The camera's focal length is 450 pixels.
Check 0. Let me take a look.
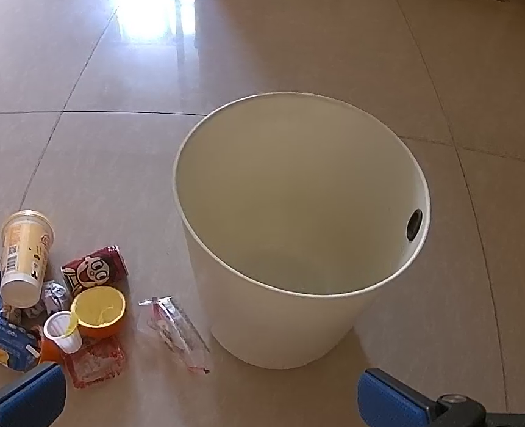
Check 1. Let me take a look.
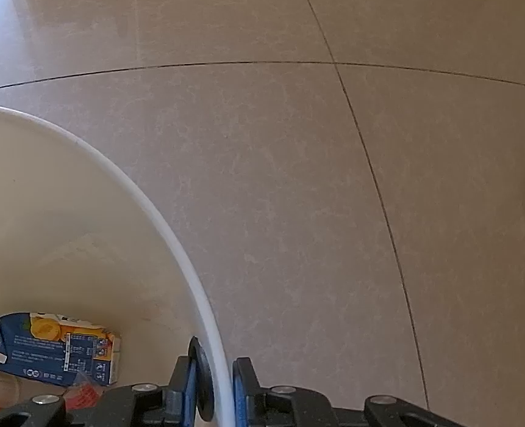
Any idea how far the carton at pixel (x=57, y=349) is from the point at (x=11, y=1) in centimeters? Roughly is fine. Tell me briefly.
Roughly 47 cm.

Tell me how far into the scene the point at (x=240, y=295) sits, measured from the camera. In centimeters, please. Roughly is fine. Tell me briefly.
Roughly 41 cm from the viewpoint.

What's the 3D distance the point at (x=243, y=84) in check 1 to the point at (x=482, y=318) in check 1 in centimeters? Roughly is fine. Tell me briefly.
About 37 cm, straight-line.

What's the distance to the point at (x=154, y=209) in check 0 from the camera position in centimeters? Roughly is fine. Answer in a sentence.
Its depth is about 69 cm.

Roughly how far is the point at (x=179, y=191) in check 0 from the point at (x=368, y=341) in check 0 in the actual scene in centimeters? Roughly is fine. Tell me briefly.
Straight line: 35 cm.

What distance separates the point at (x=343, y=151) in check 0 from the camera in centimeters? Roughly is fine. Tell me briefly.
Roughly 52 cm.

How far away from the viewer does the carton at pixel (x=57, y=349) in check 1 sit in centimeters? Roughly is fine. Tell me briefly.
32 cm.

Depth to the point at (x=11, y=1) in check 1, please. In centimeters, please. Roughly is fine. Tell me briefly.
Approximately 50 cm.

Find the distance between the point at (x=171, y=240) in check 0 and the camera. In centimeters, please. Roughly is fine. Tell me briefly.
Roughly 66 cm.

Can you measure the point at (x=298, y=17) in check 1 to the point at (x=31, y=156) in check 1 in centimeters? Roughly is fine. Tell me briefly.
About 51 cm.

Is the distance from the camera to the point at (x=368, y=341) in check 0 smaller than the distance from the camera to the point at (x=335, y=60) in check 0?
yes

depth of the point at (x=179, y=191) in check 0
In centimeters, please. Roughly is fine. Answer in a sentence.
I'd say 39 cm.

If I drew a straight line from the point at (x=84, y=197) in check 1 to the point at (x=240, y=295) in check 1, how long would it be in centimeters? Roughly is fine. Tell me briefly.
Around 27 cm, point to point.

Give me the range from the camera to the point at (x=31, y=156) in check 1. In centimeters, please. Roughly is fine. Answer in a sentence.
I'd estimate 15 cm.

